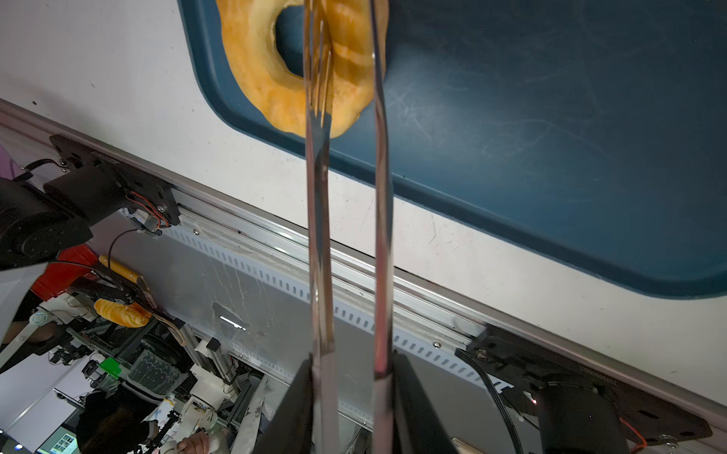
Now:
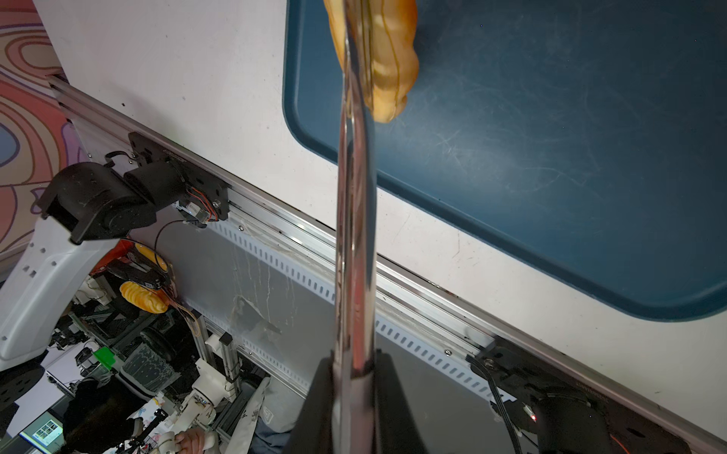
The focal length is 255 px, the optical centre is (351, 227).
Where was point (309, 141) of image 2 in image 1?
[240, 121]
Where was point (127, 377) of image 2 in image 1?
[134, 384]
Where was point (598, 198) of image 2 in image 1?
[602, 153]
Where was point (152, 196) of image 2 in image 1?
[81, 208]
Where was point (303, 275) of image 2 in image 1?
[272, 276]
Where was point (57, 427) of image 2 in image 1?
[73, 440]
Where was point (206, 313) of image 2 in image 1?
[189, 321]
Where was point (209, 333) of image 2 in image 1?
[198, 339]
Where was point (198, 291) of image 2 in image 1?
[175, 300]
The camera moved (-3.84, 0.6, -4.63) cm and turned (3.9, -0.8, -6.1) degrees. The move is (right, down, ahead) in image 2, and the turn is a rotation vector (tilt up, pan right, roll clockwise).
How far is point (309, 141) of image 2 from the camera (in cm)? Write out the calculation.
In image 1: (240, 121)
Lens distortion: small
With the camera's turn undone = (240, 121) rotated by (-3.9, 0.8, 6.1) degrees = (258, 131)
Shift in x = 258 − 309 = -51 px
Pixels from centre = 258 − 351 = -93 px
Depth = (focal length × move right − pixels from centre × move ahead) ÷ shift = (255 × (-3.84) − (-93) × (-4.63)) ÷ (-51) = (-979.2 − 430.59) ÷ (-51) = -1409.79 ÷ (-51) = 27.6 cm
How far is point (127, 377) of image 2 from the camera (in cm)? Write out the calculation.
In image 1: (134, 384)
Lens distortion: small, but non-square pixels can throw off triangulation
Estimated depth ≈ 193.0 cm
